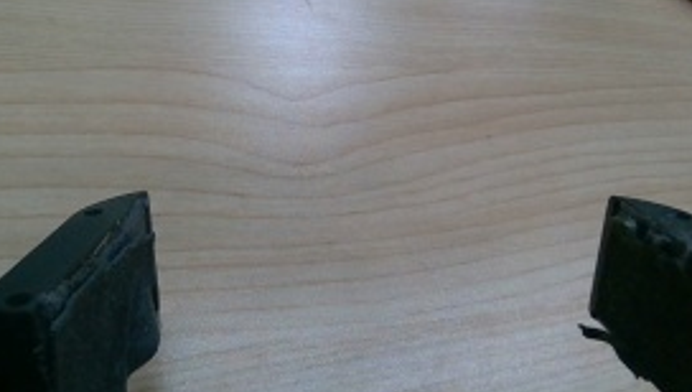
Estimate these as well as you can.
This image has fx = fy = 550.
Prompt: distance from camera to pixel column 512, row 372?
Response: Approximately 12.3cm.

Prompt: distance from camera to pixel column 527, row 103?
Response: Approximately 18.7cm.

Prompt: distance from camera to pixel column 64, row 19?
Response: Approximately 15.8cm.

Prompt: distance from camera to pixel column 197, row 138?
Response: Approximately 14.3cm.

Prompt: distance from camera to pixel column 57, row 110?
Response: Approximately 13.8cm.

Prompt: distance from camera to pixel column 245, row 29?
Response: Approximately 17.6cm.

